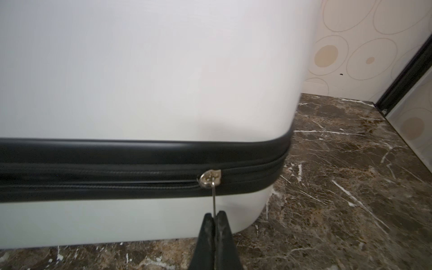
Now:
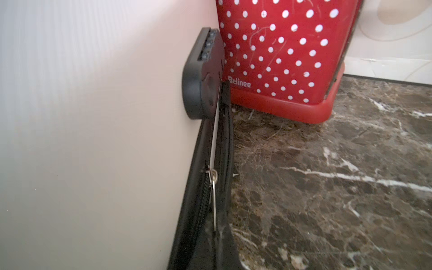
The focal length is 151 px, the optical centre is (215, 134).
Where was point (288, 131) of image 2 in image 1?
hidden
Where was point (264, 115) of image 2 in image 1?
hidden
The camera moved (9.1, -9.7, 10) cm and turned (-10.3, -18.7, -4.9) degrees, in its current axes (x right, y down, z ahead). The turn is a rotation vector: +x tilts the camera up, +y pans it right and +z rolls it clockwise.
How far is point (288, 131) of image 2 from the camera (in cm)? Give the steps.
Match in image 1: hidden, so can't triangulate
Depth by eye ≈ 24.5 cm
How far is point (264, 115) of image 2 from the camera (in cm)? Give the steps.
Match in image 1: hidden, so can't triangulate
Depth by eye ≈ 27.3 cm
